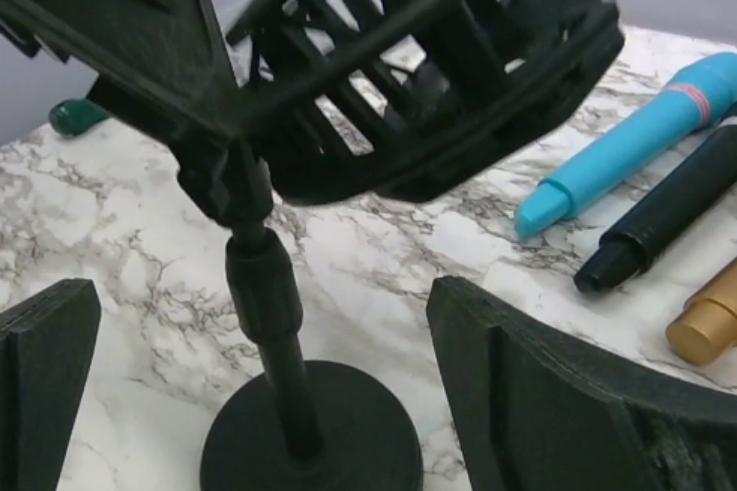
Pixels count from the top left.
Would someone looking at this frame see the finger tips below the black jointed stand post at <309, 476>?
No.
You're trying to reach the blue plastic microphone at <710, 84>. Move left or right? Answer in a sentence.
From the hand's current position, the blue plastic microphone at <710, 84> is to the right.
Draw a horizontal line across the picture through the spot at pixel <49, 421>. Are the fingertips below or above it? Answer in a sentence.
In the picture, the fingertips are above the spot at pixel <49, 421>.
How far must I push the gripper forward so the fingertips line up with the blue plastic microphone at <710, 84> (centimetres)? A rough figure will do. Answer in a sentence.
Along the tool axis, the blue plastic microphone at <710, 84> sits beyond the tool tip by 26 centimetres.
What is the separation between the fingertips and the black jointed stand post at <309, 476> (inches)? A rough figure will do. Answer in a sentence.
From the fingertips, the distance to the black jointed stand post at <309, 476> comes to 6 inches.
